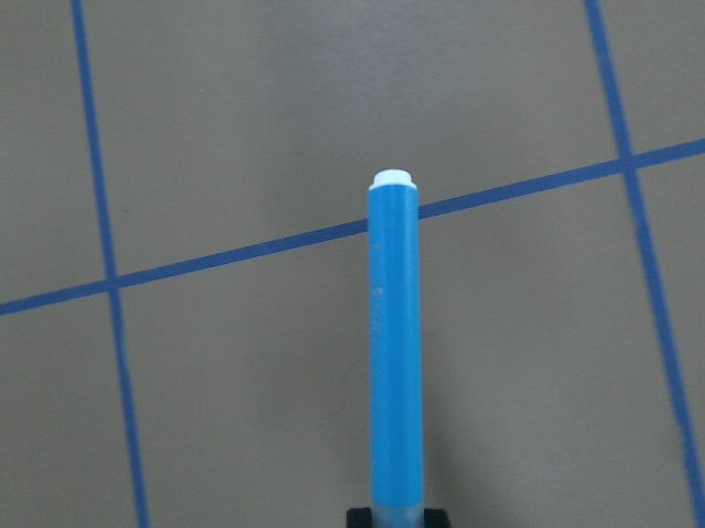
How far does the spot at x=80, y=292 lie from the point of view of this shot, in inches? ~16.9 inches.
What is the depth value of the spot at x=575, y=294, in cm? ~35.8 centimetres.
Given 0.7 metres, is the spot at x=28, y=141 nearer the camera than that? Yes.
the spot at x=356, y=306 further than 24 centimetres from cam Yes.
